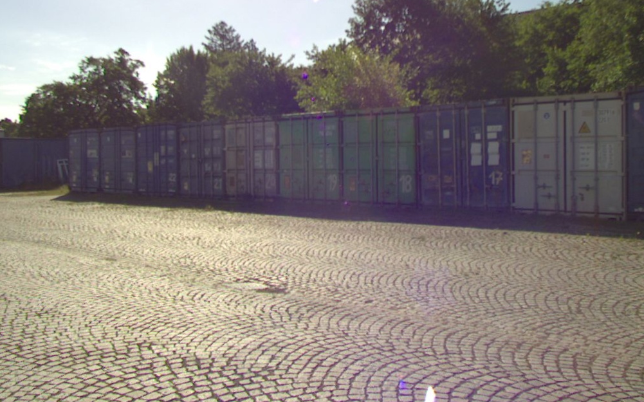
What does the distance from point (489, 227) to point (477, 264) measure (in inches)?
150

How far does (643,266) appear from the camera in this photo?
8.22 metres

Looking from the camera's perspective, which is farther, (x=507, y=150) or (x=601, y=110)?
(x=507, y=150)

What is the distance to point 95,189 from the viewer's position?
2581 cm

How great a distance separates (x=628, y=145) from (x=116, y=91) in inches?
2527

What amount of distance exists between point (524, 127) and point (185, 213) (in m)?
8.88

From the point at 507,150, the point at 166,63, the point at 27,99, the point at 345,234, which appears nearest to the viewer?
the point at 345,234

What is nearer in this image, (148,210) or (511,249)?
(511,249)

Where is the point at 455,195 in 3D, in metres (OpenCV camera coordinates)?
(3.20, -0.14, 15.34)

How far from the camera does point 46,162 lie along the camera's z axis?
111 feet

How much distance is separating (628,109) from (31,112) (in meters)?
68.4

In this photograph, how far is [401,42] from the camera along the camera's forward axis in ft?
133

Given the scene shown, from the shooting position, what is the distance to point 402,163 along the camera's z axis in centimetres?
1622

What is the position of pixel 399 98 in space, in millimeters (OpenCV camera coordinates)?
(3164, -4069, 25882)

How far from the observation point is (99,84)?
68.2 metres

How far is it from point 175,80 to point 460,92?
112 feet

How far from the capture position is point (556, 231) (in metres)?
11.6

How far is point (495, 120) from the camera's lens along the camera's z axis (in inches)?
571

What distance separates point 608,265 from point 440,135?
751cm

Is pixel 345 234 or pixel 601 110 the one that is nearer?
pixel 345 234

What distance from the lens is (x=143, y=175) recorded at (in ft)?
77.6

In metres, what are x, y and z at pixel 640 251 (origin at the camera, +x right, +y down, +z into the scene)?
(4.63, 0.71, 9.36)

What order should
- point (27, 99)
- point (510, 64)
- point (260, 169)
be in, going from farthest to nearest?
1. point (27, 99)
2. point (510, 64)
3. point (260, 169)
